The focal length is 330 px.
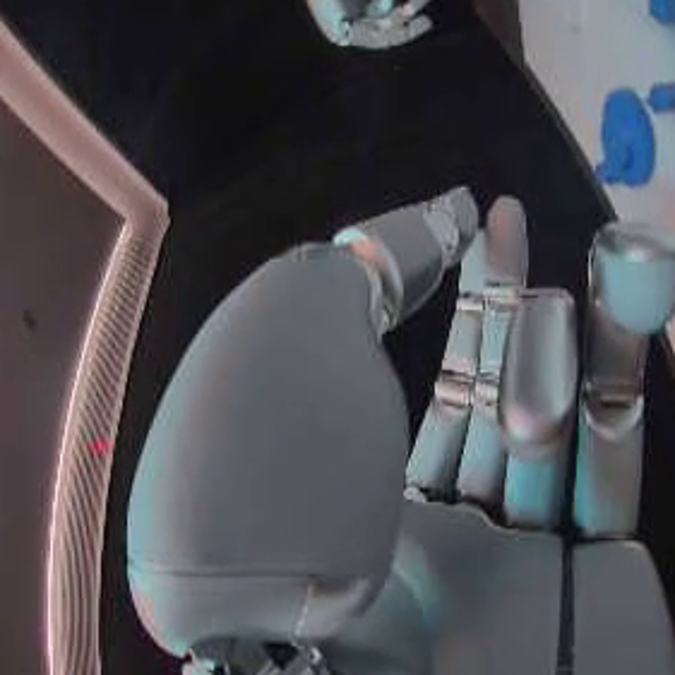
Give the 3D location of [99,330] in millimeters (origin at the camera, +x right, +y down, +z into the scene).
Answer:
(-1364, -11, 1611)

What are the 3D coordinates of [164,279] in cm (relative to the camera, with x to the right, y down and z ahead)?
(-98.3, -24.4, 170.8)

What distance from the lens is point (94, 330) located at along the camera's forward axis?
1.59 m

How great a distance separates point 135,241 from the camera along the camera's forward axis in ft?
6.21

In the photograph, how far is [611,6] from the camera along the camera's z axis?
119 millimetres

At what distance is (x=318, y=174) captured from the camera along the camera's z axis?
1083mm

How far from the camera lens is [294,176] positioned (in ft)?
3.91

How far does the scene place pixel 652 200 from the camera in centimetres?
16.1

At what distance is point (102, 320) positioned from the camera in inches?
64.47

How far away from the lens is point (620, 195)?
0.691 ft

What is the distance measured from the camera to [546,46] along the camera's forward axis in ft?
0.86

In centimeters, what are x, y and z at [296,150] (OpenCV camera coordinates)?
(-17.6, -59.3, 121.4)
